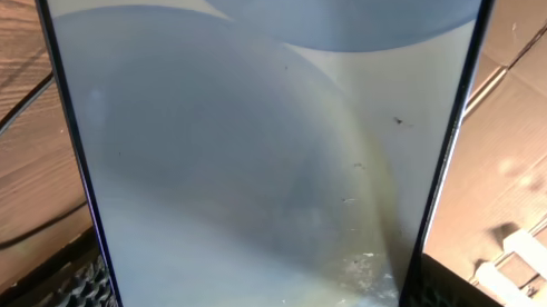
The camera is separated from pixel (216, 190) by 3.2 inches.
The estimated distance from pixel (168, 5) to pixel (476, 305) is 3.0 inches.
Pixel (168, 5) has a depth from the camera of 2.4 inches.
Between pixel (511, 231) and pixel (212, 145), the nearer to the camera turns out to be pixel (212, 145).
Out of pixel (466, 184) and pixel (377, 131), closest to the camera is pixel (377, 131).
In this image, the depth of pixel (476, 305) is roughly 2.6 inches.
